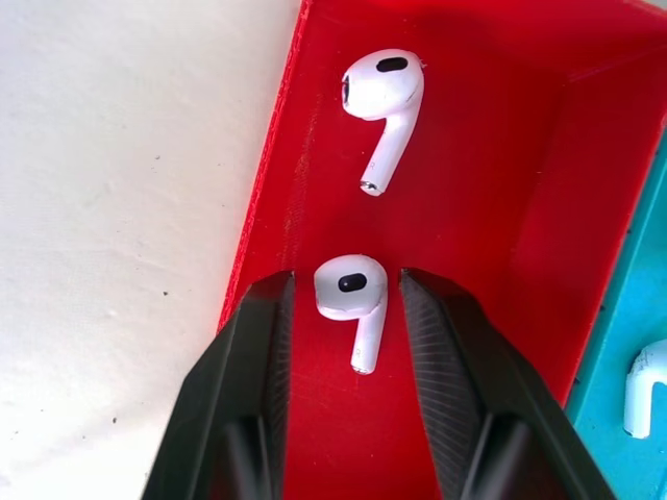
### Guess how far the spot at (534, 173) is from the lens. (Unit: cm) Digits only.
11.7

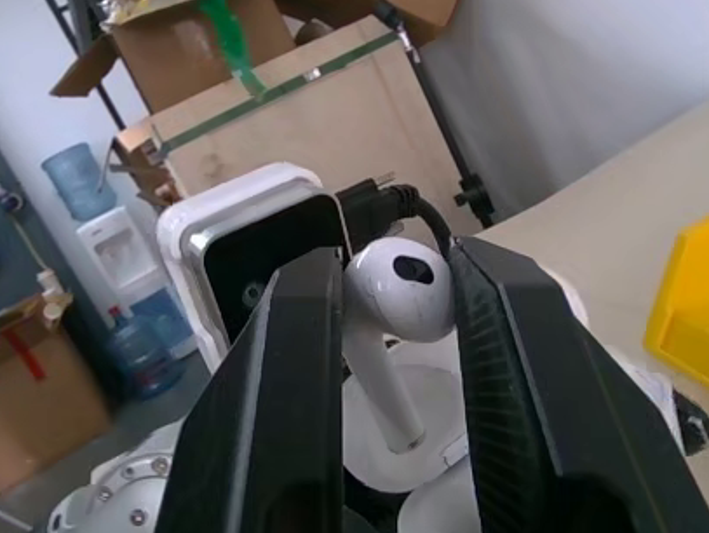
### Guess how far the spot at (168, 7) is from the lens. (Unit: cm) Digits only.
101.3

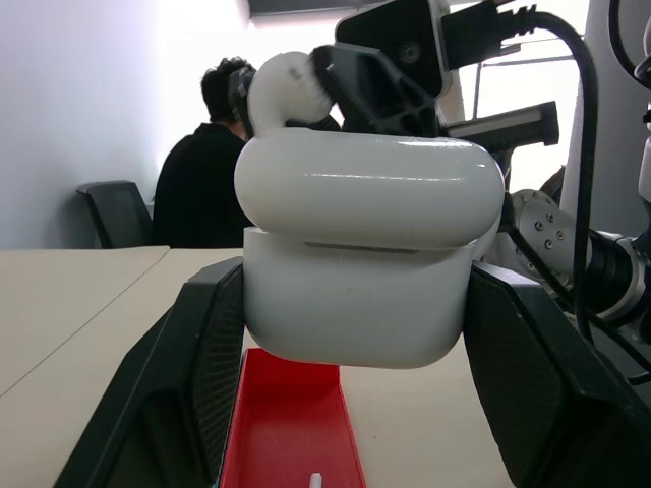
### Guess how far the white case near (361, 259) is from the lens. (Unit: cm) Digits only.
8.4

